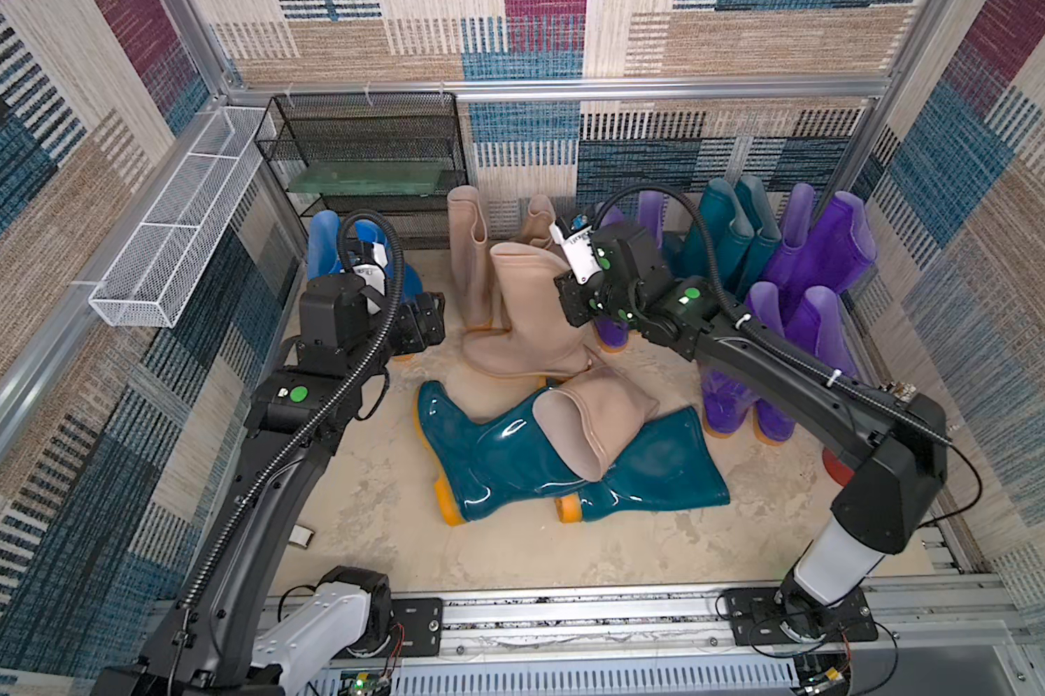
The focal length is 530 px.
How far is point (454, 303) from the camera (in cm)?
110.1
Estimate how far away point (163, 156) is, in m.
0.81
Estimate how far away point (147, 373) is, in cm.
77.0
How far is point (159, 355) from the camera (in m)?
0.79
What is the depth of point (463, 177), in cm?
109.0
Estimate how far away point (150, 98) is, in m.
0.79
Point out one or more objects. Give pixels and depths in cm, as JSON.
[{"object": "green pad on shelf", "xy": [315, 177], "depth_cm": 99.7}, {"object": "black wire shelf rack", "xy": [402, 160], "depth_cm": 111.2}, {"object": "white wire mesh basket", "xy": [149, 279], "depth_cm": 71.9}]
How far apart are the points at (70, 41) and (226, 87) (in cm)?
27.9
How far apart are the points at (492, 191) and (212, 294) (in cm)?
57.1
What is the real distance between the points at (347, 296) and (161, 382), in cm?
49.2
